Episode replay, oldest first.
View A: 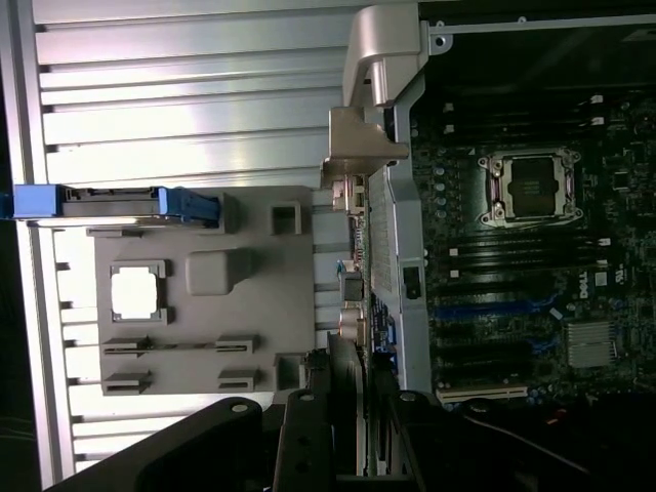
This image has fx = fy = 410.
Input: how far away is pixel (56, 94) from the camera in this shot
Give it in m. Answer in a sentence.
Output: Pixel (56, 94) sits 0.407 meters from the camera.
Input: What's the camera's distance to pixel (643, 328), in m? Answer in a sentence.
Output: The depth of pixel (643, 328) is 0.401 meters.
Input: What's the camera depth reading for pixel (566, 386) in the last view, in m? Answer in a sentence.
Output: The distance from the camera to pixel (566, 386) in the last view is 0.402 meters.
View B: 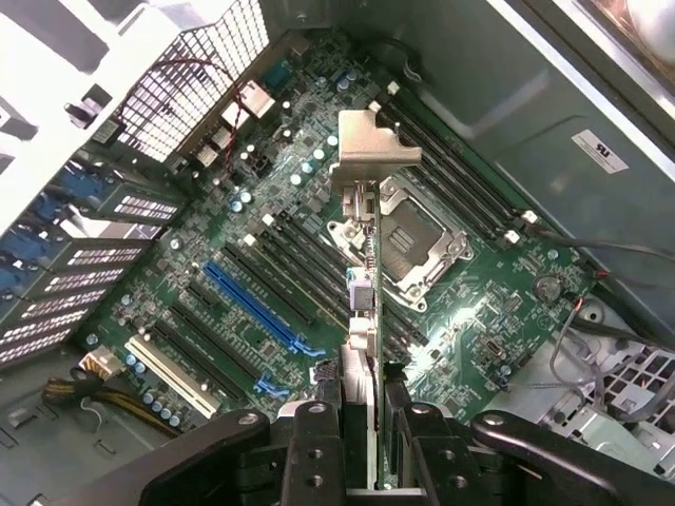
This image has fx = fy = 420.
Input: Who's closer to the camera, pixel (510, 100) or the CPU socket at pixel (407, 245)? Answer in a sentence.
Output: In the comparison between pixel (510, 100) and the CPU socket at pixel (407, 245), the closer to the camera is pixel (510, 100).
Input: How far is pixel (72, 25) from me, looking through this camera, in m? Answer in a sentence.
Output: The depth at pixel (72, 25) is 0.294 meters.
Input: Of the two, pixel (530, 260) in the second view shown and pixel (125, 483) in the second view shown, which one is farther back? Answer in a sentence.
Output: Out of pixel (530, 260) in the second view shown and pixel (125, 483) in the second view shown, the one further from the camera is pixel (530, 260) in the second view shown.
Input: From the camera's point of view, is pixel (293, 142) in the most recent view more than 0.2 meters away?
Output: Yep.
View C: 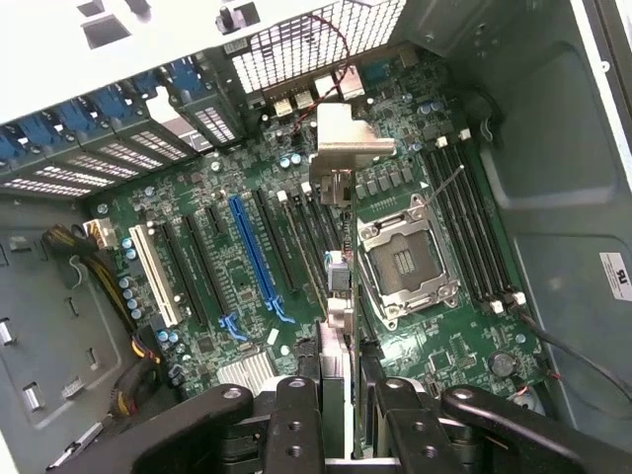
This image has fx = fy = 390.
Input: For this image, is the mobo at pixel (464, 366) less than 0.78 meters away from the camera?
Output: Yep.
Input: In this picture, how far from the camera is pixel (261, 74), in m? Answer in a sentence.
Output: The distance between the camera and pixel (261, 74) comes out to 0.261 meters.
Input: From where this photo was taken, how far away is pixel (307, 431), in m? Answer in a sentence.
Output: The depth at pixel (307, 431) is 0.084 meters.
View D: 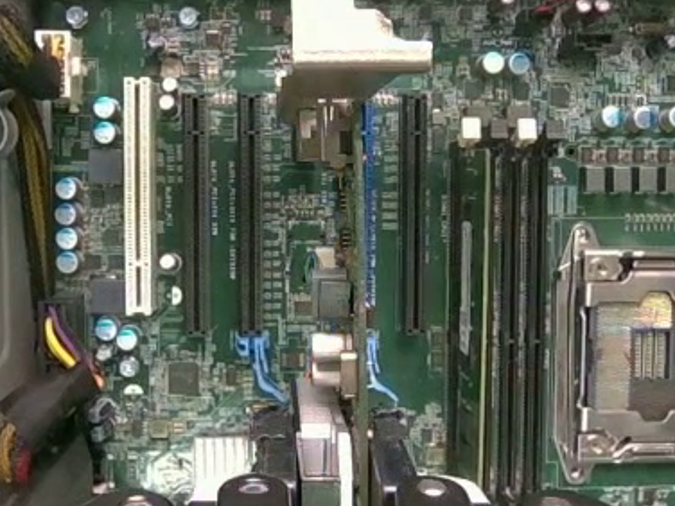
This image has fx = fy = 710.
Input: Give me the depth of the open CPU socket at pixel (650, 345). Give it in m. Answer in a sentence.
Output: Seen from the camera, the open CPU socket at pixel (650, 345) lies at a depth of 0.285 meters.
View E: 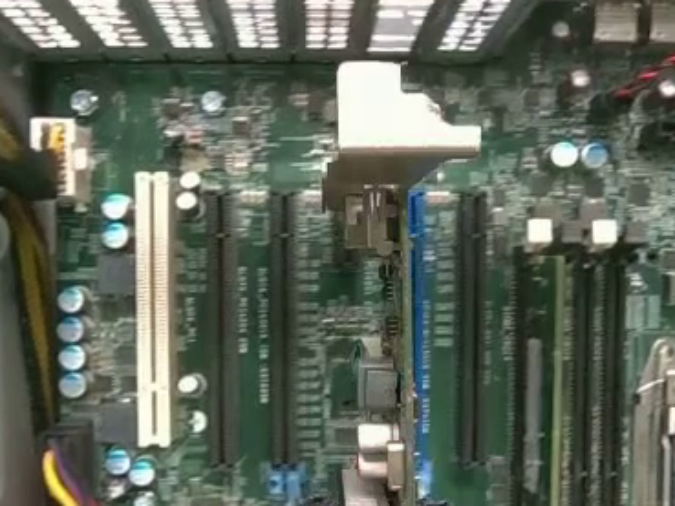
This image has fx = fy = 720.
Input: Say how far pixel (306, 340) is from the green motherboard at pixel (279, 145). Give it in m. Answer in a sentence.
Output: The straight-line distance between pixel (306, 340) and the green motherboard at pixel (279, 145) is 0.065 meters.
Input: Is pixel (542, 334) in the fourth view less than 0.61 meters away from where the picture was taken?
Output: Yep.
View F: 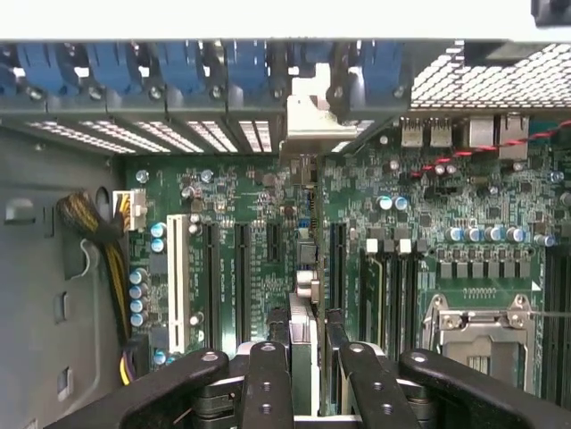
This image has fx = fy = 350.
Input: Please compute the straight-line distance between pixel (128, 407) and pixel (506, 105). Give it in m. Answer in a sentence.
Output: The actual distance between pixel (128, 407) and pixel (506, 105) is close to 0.213 meters.
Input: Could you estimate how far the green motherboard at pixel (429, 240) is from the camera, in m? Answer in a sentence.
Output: The distance from the camera to the green motherboard at pixel (429, 240) is 0.230 meters.
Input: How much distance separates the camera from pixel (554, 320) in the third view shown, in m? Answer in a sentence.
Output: Looking through the camera, pixel (554, 320) in the third view shown is about 0.310 meters away.
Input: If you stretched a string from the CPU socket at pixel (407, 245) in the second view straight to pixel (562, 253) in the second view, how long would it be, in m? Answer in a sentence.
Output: The 3D distance between the CPU socket at pixel (407, 245) in the second view and pixel (562, 253) in the second view comes to 0.127 meters.
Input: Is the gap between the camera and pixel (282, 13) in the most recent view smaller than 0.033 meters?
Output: Nope.
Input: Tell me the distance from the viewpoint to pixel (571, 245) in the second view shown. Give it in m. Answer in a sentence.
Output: Measured from the camera, pixel (571, 245) in the second view shown is 0.293 meters away.
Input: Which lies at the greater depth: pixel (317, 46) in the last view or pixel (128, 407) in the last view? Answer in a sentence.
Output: Of pixel (317, 46) in the last view and pixel (128, 407) in the last view, the one with the larger depth is pixel (317, 46) in the last view.
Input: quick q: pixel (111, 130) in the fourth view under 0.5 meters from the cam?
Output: Yep.
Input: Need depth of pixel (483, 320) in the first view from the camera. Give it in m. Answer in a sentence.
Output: The distance between the camera and pixel (483, 320) in the first view comes out to 0.398 meters.
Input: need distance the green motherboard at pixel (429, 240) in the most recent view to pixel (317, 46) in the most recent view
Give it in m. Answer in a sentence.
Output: Taking depth into account, the green motherboard at pixel (429, 240) in the most recent view and pixel (317, 46) in the most recent view are 0.164 meters apart.
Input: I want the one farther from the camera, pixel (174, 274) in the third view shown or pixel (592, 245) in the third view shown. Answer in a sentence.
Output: Of the two, pixel (174, 274) in the third view shown and pixel (592, 245) in the third view shown, the farther is pixel (174, 274) in the third view shown.
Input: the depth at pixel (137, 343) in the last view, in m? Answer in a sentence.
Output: The distance between the lens and pixel (137, 343) in the last view is 0.216 meters.
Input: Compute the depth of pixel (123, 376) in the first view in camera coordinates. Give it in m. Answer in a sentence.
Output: The distance from the camera to pixel (123, 376) in the first view is 0.396 meters.
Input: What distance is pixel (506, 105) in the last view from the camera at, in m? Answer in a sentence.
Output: Pixel (506, 105) in the last view appears at a camera distance of 0.185 meters.
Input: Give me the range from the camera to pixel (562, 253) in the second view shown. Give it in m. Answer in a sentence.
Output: The photo places pixel (562, 253) in the second view shown at a depth of 0.333 meters.
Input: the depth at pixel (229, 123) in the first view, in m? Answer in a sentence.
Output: The z-distance from the camera to pixel (229, 123) in the first view is 0.408 meters.
